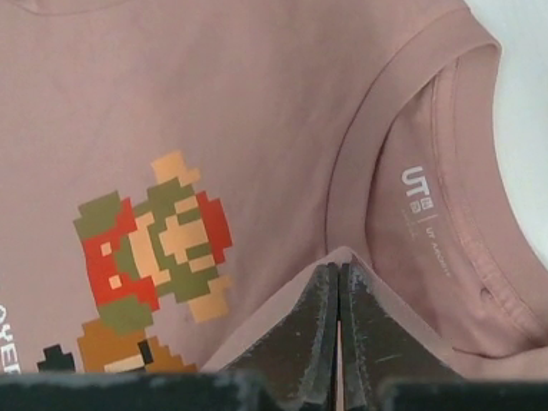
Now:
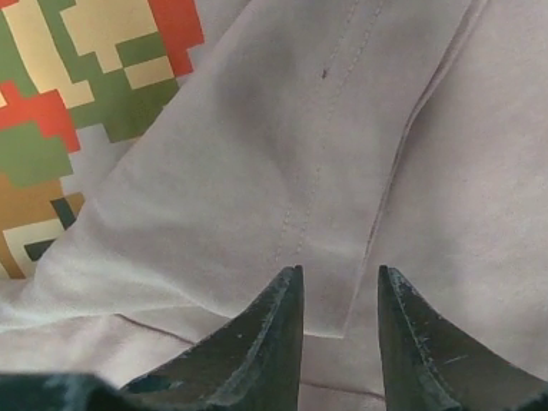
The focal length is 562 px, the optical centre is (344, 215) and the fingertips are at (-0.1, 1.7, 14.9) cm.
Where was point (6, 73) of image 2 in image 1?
[124, 268]
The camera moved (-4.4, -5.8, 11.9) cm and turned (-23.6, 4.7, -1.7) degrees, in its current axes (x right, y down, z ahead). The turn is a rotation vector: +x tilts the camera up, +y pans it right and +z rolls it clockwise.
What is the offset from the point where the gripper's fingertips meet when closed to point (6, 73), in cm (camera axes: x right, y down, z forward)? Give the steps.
In image 1: (124, 268)
Lens distortion: small
With the camera's turn undone = (124, 268) rotated by (23.6, -4.7, 1.7) degrees = (57, 19)
Parallax in y = 19 - 73 = -54 px
Pixels from centre = 19 - 215 = -196 px
Depth = (focal length * move down - pixels from centre * move ahead) / parallax = (562 * (-5.8) - (-196) * 11.9) / (-54) = (-3259.6 - (-2332.4)) / (-54) = -927.2 / (-54) = 17.2 cm
Right of the camera ≈ -10.5 cm
Down from the camera ≈ -4.4 cm
Offset = (right, down, depth) - fingertips = (-10.5, -4.4, 17.2) - (-0.1, 1.7, 14.9) = (-10.4, -6.1, 2.3) cm
If I closed now, would that point be between the fingertips? no
